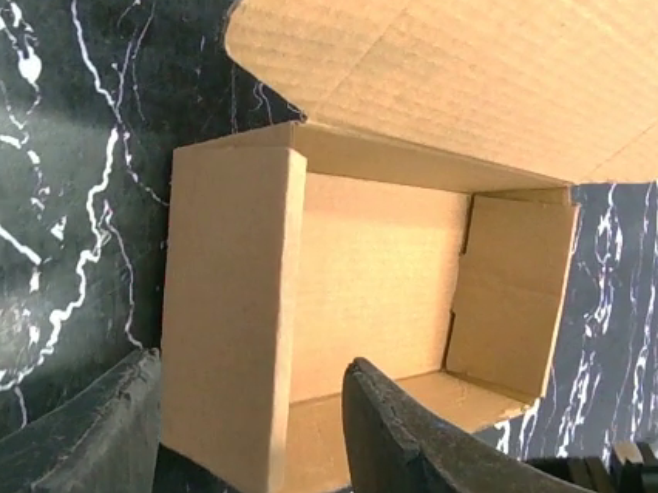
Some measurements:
Q1. The gripper tips — how far from the cardboard at column 510, row 54, in centimeters? Tell me briefly.
A1. The cardboard at column 510, row 54 lies roughly 11.2 cm from the fingertips.

